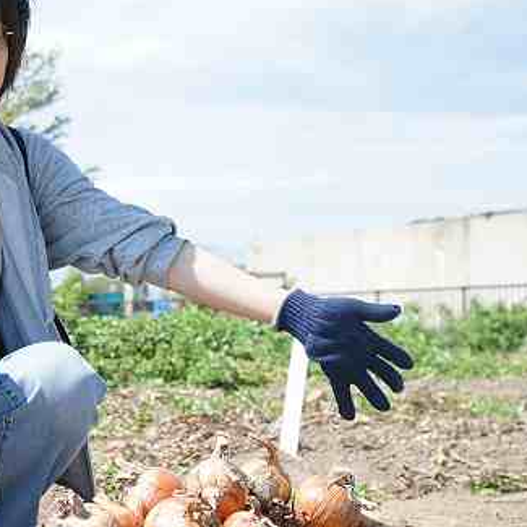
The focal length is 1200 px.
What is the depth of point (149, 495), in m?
2.63
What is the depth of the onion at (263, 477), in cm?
268.6
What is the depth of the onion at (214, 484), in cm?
258.8
